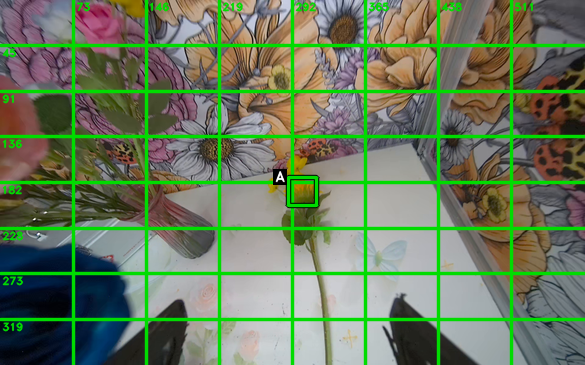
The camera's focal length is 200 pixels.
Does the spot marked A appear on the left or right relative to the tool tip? Should be right.
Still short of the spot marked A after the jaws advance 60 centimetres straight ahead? No.
